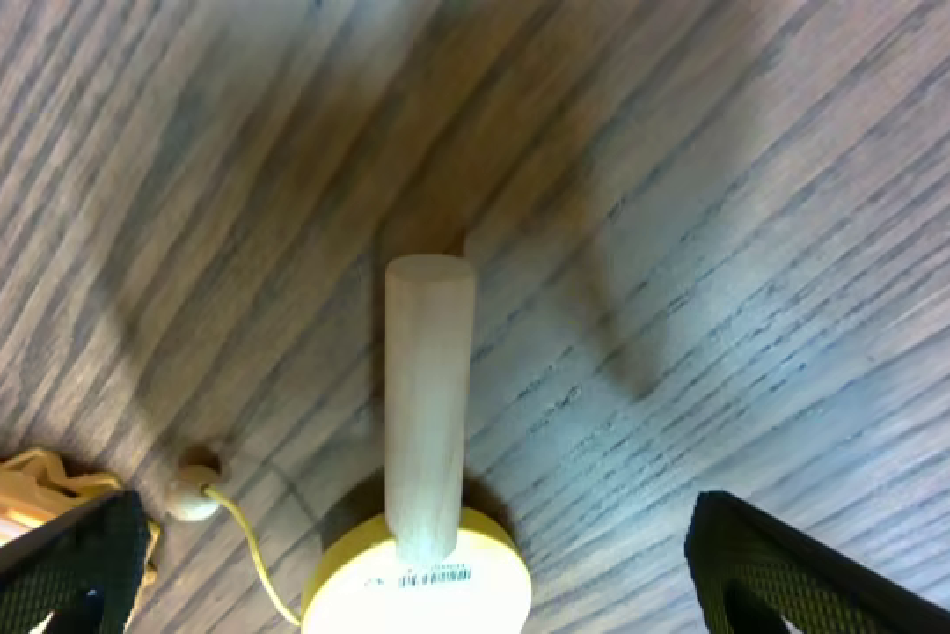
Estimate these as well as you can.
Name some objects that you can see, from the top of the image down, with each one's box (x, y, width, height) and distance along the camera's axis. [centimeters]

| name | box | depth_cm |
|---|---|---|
| wooden stick | [385, 255, 90, 310] | 9.1 |
| yellow toy | [167, 255, 364, 379] | 11.3 |
| wooden bead | [165, 465, 55, 56] | 12.0 |
| round yellow wooden disc | [303, 509, 228, 125] | 11.2 |

